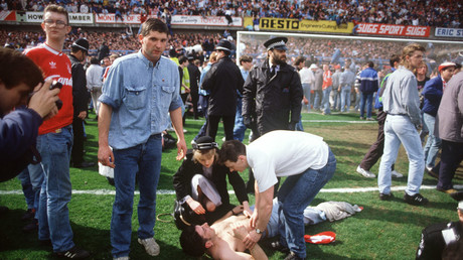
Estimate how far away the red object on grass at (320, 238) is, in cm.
327.8
